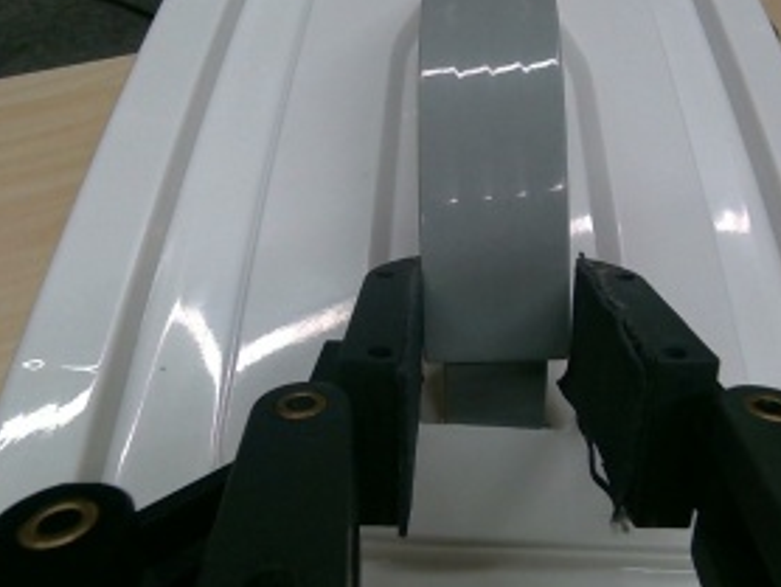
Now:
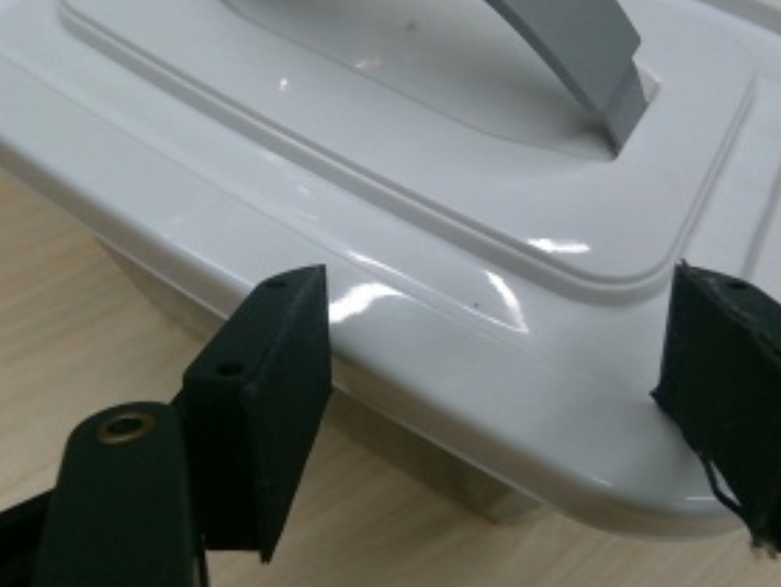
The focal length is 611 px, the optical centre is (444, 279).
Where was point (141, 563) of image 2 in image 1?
on the gripper
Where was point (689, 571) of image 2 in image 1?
out of view
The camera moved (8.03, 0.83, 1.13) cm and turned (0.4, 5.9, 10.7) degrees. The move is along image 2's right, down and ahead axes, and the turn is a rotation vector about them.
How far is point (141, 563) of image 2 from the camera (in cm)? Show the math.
In image 1: it moves with the camera, so can't triangulate
Estimated depth ≈ 4.9 cm
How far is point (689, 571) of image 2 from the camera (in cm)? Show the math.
In image 1: out of view, so can't triangulate
Estimated depth ≈ 21.6 cm
